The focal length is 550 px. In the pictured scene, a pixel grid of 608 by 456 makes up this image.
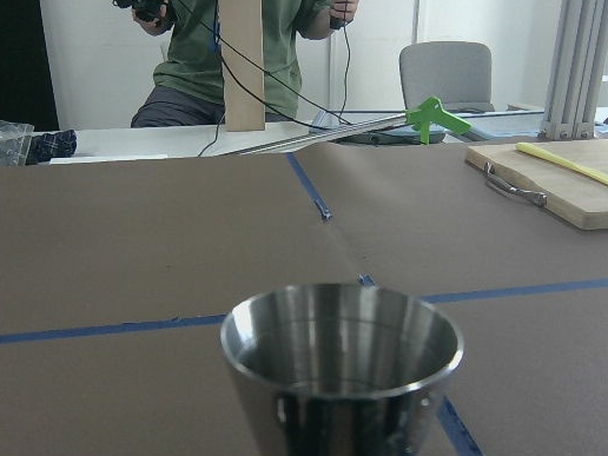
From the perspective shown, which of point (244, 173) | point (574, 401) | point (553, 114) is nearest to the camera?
point (574, 401)

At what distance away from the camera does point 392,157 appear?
27.90 inches

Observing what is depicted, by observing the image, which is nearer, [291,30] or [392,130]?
[392,130]

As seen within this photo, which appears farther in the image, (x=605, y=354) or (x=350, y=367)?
(x=605, y=354)

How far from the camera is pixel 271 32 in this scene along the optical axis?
156.6 cm

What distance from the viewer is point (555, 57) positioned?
0.74 metres

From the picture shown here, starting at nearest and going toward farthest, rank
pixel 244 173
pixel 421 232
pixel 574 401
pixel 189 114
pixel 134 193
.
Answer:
pixel 574 401 → pixel 421 232 → pixel 134 193 → pixel 244 173 → pixel 189 114

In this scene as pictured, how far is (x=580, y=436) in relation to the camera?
262 millimetres

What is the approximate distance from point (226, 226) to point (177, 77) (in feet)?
3.86

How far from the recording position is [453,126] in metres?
1.09

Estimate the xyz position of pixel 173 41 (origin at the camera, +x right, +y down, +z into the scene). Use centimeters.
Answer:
(-38.3, -54.7, 159.2)

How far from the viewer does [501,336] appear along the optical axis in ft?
1.11

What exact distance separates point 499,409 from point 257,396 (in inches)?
6.59

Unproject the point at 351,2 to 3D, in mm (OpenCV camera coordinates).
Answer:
(124, -586, 1419)

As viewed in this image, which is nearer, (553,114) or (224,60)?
(553,114)

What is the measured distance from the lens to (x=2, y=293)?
0.39m

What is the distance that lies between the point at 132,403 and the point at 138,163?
1.515 feet

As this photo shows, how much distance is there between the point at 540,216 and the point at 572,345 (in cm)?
21.4

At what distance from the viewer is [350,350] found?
0.672 feet

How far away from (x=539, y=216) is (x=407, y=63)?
5.804ft

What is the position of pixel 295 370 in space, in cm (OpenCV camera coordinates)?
(-0.3, 5.2, 20.1)

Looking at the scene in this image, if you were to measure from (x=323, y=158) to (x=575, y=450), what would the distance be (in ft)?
1.64

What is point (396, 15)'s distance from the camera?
8.474ft
